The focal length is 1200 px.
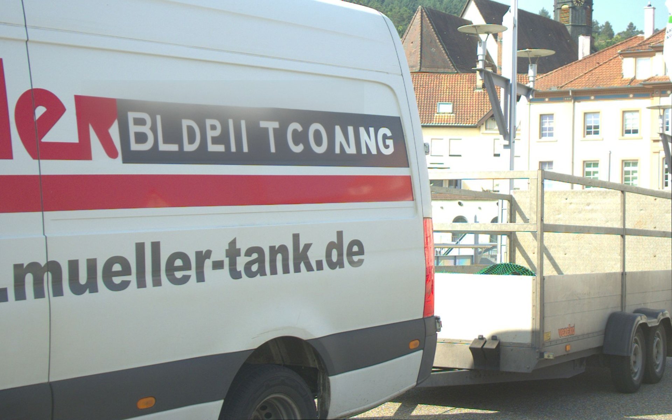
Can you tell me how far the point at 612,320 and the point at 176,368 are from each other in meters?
5.34

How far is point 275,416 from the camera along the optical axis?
225 inches

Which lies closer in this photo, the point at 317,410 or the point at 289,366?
the point at 317,410

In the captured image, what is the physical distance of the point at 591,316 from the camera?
915cm

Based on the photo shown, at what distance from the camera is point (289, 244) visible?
581 cm

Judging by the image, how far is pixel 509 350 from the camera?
8.59 m

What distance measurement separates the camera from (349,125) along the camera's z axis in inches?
249

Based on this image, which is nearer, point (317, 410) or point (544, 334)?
point (317, 410)

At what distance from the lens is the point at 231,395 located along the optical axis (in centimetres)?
544

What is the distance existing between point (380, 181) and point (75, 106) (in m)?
2.12

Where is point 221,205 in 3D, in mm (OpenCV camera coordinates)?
(-515, 0, 5473)

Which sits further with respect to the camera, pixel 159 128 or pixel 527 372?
pixel 527 372

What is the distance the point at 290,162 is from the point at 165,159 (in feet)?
2.73

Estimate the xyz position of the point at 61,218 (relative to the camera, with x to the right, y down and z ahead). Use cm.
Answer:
(-108, 5, 475)

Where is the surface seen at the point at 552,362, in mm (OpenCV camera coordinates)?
(1545, 1096, 8470)

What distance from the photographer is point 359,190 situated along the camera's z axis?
20.7 feet

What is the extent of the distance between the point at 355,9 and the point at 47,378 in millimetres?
2994

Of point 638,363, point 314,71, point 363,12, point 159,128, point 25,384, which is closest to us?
point 25,384

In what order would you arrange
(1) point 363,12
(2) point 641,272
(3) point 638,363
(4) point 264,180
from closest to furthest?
(4) point 264,180, (1) point 363,12, (3) point 638,363, (2) point 641,272

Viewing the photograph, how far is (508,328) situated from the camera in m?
8.62

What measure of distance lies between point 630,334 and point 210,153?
5351 mm

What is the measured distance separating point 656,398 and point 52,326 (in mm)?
6470

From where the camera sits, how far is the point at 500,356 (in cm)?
860
